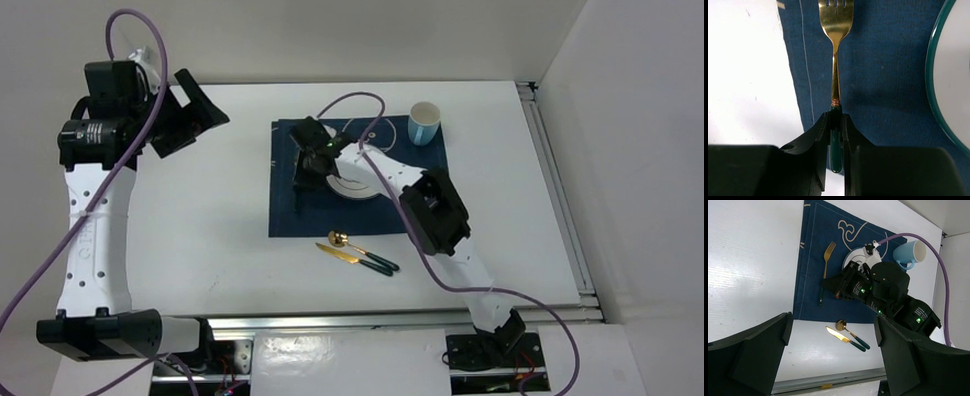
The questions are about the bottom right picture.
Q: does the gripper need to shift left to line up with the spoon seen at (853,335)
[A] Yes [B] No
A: [B] No
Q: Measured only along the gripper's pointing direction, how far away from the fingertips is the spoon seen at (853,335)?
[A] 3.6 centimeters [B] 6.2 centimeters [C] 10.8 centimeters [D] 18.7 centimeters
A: [D] 18.7 centimeters
